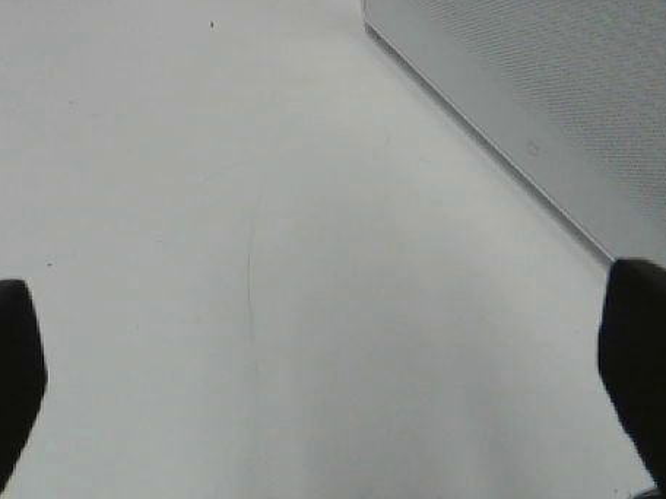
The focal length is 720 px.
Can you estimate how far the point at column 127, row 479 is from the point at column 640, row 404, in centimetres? 29.3 cm
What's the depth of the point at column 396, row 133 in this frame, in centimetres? 47.8 cm
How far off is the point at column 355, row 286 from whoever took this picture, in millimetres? 412 mm
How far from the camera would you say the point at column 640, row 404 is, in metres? 0.115 m
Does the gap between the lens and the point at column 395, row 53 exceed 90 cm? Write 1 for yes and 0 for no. 0
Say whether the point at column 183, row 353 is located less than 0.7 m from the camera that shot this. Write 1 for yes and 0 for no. 1
